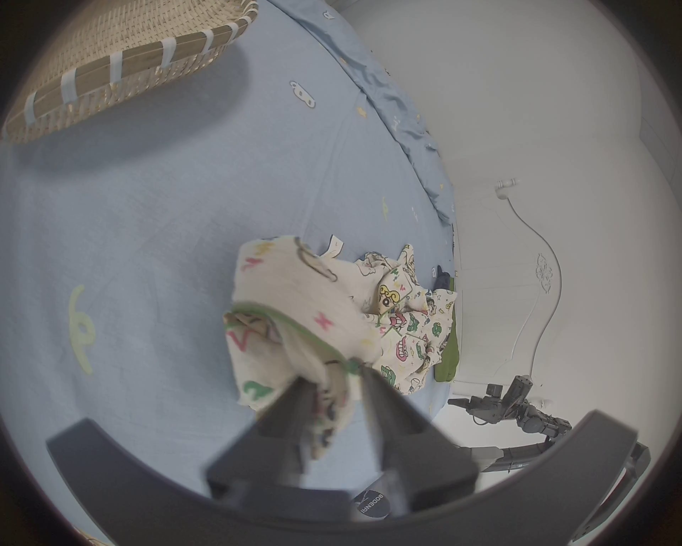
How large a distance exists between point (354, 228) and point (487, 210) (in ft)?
4.276

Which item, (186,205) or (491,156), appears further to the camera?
(491,156)

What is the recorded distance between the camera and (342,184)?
0.250 meters

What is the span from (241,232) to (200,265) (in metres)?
0.042

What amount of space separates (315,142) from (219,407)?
0.304m

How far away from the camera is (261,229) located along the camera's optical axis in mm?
152

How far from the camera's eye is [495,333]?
30.95 inches

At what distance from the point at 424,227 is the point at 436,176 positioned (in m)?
0.293

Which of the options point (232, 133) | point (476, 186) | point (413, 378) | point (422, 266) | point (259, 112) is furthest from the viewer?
point (476, 186)

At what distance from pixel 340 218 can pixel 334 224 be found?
0.69 inches

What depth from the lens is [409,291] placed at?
0.835 ft

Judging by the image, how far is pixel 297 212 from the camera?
184 millimetres

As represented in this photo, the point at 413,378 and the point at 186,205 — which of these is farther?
the point at 413,378

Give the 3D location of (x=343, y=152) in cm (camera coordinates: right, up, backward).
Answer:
(0.4, 19.2, -26.1)

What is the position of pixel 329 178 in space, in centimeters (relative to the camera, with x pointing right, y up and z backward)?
(-1.5, 12.6, -22.9)

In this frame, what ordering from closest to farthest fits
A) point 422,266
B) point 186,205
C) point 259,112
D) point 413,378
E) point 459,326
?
point 186,205
point 259,112
point 413,378
point 422,266
point 459,326

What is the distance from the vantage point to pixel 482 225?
1.022 m

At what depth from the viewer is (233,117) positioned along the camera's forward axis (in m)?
0.128

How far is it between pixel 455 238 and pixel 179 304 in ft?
4.547

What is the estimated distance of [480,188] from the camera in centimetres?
110.1

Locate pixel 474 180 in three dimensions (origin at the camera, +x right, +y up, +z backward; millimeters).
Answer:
(1075, 746, -1189)

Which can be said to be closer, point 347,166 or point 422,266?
point 347,166

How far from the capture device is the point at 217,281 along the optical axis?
121 mm
